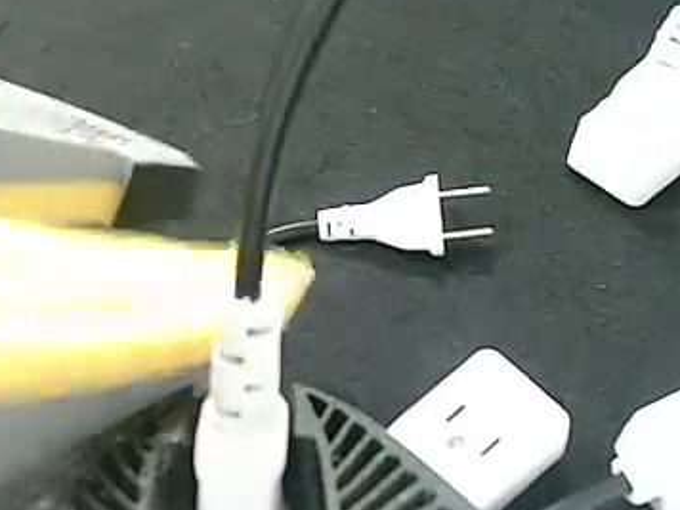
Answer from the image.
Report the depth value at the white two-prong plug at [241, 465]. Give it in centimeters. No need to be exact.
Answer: 11 centimetres.
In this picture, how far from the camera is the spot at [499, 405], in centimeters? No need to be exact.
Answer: 21 centimetres.
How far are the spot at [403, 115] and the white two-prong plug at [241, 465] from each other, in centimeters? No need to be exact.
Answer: 21 centimetres.
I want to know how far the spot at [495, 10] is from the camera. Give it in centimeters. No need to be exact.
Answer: 34 centimetres.
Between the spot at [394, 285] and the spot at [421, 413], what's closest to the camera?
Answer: The spot at [421, 413].
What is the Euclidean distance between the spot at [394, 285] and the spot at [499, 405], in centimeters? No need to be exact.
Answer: 6 centimetres.
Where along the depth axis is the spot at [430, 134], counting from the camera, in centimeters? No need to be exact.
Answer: 30 centimetres.
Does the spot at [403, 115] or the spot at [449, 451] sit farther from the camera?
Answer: The spot at [403, 115].
